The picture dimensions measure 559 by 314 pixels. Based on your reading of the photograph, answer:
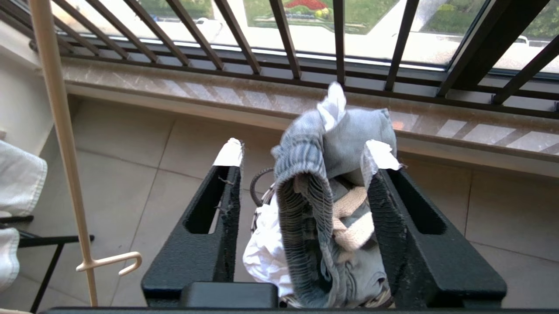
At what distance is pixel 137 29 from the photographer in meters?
1.047

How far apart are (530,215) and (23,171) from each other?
4.978 feet

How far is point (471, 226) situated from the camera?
0.911 metres

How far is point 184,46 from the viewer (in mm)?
1050

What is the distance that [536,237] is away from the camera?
0.859 m

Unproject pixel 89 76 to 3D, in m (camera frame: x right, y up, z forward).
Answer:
(-0.829, 0.350, 1.197)

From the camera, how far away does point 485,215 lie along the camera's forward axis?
90.8cm

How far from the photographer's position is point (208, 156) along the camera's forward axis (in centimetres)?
117.8

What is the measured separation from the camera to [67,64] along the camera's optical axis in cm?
122.4

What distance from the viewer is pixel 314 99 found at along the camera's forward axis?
0.925 metres

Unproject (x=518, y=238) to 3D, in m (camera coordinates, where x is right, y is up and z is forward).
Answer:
(0.732, -0.250, 0.871)

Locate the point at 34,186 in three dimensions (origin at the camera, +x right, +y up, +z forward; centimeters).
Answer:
(-72.9, -8.2, 81.9)

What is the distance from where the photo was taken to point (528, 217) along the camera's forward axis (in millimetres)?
875
